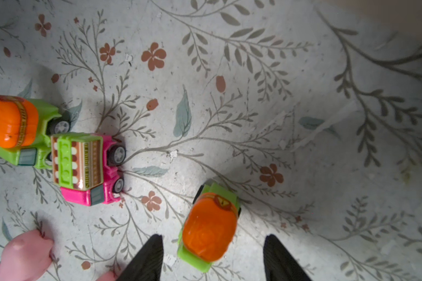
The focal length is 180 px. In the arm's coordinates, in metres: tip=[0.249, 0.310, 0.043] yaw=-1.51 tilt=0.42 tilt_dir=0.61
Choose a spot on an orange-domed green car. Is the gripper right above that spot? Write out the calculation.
Orange-domed green car: pixel (208, 229)
Going straight down, the gripper lands at: (211, 244)
Gap right in the image ≈ -0.002 m
Gap up in the image ≈ 0.008 m
Image right, in the arm's axes = (cos(yaw), sin(yaw)) = (cos(-1.51), sin(-1.51)) = (0.061, -0.998)
Image up, in the arm's axes = (-sin(yaw), cos(yaw)) = (0.998, 0.061)
Move = gap right × image right + gap up × image up = -0.002 × (0.061, -0.998) + 0.008 × (0.998, 0.061) = (0.008, 0.002) m
Goal = tip + move = (0.249, 0.310) + (0.008, 0.002) = (0.257, 0.312) m
Length of the move = √(0.008² + 0.002²) = 0.008 m
Lined up (within 0.02 m)? 0.008 < 0.02, so yes
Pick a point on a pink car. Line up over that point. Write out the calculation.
Pink car: pixel (85, 169)
Going straight down, the gripper lands at: (211, 244)
Gap right in the image ≈ -0.077 m
Gap up in the image ≈ 0.032 m
Image right, in the arm's axes = (cos(yaw), sin(yaw)) = (cos(-1.51), sin(-1.51)) = (0.061, -0.998)
Image up, in the arm's axes = (-sin(yaw), cos(yaw)) = (0.998, 0.061)
Move = gap right × image right + gap up × image up = -0.077 × (0.061, -0.998) + 0.032 × (0.998, 0.061) = (0.027, 0.079) m
Goal = tip + move = (0.249, 0.310) + (0.027, 0.079) = (0.276, 0.389) m
Length of the move = √(0.027² + 0.079²) = 0.083 m
Lined up to begin with (within 0.02 m)? 0.083 ≥ 0.02, so no
